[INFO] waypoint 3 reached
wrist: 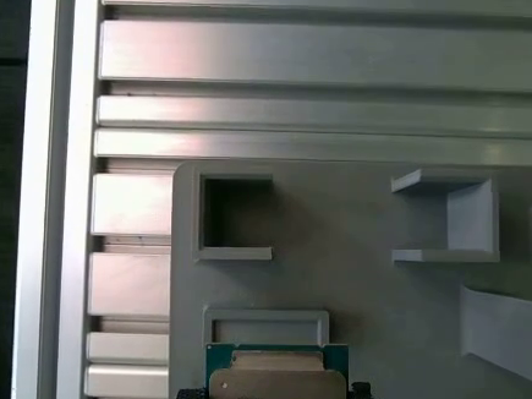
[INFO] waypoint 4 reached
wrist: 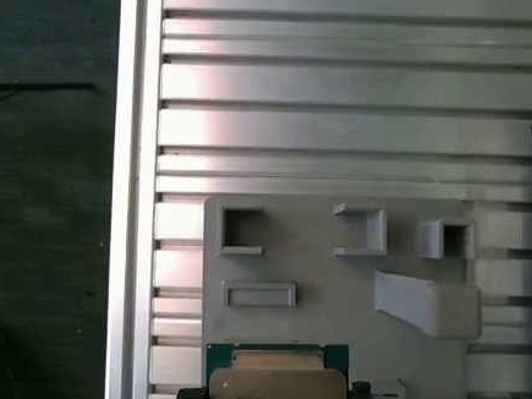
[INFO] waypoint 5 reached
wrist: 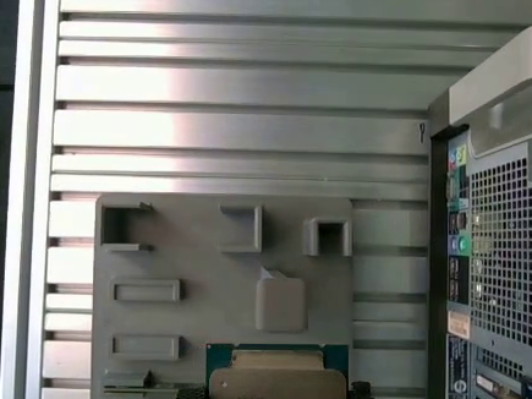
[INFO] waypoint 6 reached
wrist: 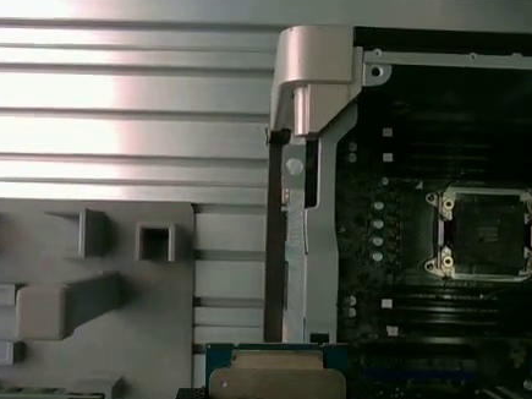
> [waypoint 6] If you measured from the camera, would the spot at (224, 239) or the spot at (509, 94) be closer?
spot at (509, 94)
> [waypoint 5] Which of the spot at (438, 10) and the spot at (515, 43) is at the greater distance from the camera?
spot at (438, 10)
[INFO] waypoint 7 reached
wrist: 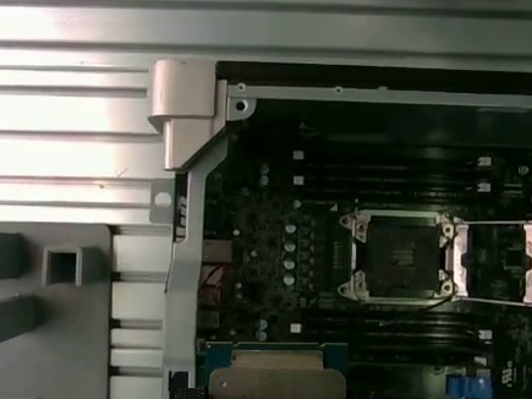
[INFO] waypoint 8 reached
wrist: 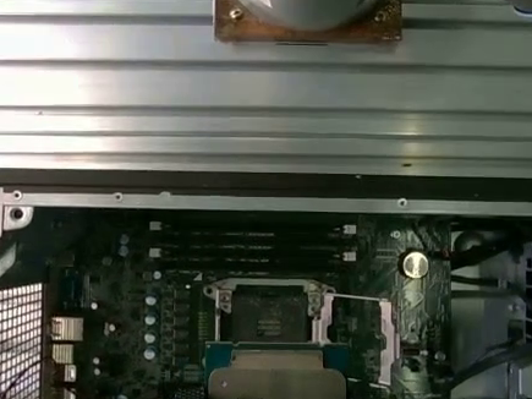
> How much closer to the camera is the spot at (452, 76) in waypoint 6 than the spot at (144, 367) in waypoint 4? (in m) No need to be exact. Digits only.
0.12
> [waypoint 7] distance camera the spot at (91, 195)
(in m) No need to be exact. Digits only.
0.41
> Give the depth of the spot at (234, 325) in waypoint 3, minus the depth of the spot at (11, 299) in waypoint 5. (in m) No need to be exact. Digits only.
-0.18
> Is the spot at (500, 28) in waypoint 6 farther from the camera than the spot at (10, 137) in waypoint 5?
Nope.
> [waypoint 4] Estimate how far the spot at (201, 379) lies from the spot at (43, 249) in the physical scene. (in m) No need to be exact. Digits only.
0.99
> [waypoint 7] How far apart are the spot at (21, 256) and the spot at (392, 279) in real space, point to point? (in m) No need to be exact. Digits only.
0.31
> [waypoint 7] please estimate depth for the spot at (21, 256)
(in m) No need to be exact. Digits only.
0.40
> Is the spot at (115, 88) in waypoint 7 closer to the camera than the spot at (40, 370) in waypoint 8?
Nope.
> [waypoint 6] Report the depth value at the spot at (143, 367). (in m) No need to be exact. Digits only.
0.40
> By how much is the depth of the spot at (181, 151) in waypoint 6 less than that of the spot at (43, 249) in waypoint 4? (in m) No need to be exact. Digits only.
0.81
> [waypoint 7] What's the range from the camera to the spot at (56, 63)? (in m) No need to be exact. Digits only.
0.42
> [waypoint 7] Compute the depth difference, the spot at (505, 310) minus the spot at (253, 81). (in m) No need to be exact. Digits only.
0.14
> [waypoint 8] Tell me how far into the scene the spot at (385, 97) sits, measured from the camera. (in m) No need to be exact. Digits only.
0.42
